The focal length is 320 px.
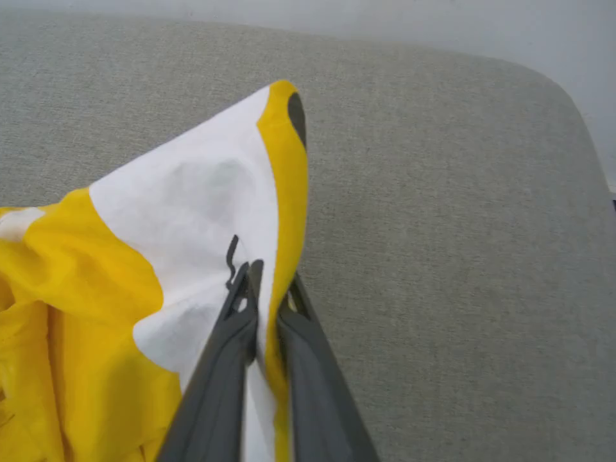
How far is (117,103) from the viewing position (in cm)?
23.5

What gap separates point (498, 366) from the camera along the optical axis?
20.8cm

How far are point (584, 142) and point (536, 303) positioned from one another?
0.598ft

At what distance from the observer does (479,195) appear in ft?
0.84

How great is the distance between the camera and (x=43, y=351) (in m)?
0.13

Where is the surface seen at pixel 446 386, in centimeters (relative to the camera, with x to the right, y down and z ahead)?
(8.1, 9.2, 19.7)

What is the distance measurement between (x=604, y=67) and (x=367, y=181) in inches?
16.88

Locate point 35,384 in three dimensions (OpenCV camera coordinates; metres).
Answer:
(-0.118, 0.068, 0.121)

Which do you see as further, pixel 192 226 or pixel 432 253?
pixel 432 253

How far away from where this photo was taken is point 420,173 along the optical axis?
252mm

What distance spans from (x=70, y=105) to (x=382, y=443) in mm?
322

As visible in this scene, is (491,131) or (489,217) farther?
(491,131)

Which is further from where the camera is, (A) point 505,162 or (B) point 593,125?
(B) point 593,125

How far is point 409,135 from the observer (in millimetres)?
266

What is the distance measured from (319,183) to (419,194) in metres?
0.07

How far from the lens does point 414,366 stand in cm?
19.7

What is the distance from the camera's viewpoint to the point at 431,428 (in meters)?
0.19

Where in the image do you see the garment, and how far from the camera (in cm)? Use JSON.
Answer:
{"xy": [51, 308], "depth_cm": 13.1}
